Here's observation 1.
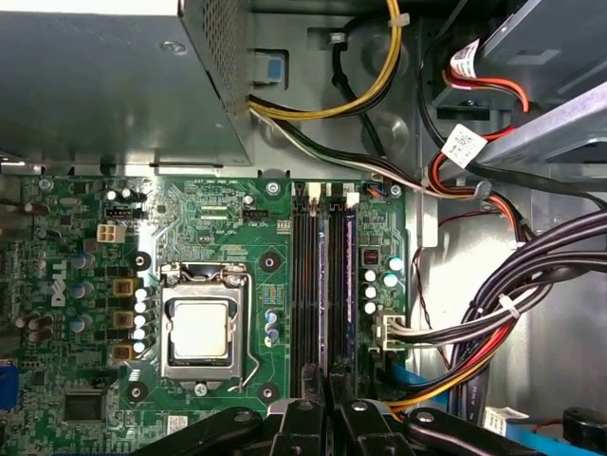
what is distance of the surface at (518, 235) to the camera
18.7 centimeters
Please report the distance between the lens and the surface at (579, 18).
14.2 centimeters
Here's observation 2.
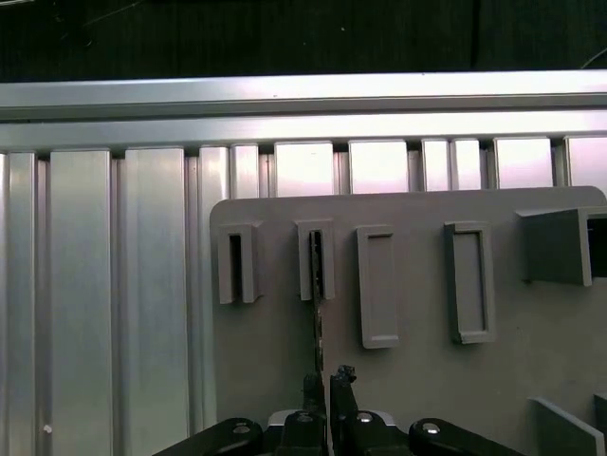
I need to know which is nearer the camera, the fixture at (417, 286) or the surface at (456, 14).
the fixture at (417, 286)
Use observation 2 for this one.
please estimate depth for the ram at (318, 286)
16.7 centimeters
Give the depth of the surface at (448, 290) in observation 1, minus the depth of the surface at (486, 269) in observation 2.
5.9 centimeters
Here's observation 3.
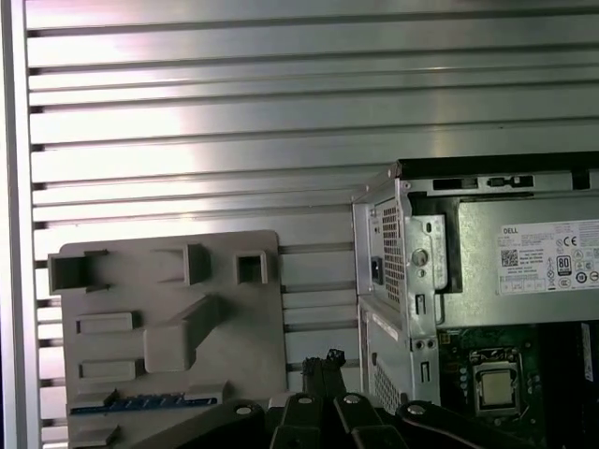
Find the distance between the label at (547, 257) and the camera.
22.5 centimeters
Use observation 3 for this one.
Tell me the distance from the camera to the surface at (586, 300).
22.6 centimeters
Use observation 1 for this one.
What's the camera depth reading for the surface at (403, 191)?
22.5 centimeters
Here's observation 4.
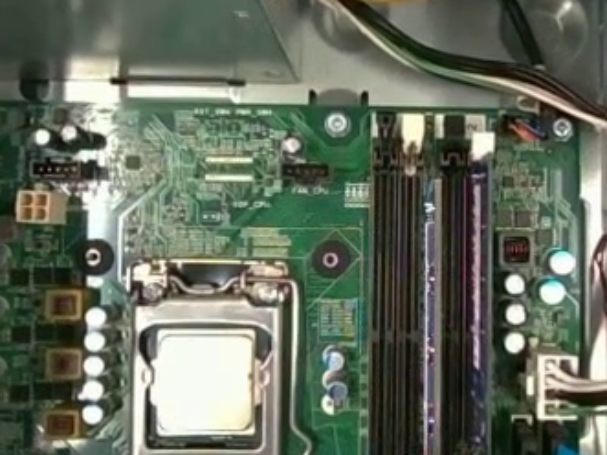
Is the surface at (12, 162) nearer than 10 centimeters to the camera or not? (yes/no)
no
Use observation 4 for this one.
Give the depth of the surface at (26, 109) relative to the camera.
24.4 centimeters
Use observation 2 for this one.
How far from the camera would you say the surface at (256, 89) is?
19.9 centimeters
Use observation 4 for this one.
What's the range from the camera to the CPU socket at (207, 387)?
23.1 centimeters
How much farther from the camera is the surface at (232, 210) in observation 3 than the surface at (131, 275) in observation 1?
16.0 centimeters
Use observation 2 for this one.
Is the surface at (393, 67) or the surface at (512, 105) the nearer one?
the surface at (512, 105)
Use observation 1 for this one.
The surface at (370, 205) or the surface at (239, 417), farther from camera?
the surface at (370, 205)
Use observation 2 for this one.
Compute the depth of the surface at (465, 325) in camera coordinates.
18.1 centimeters
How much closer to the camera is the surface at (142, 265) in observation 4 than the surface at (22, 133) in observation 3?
13.8 centimeters
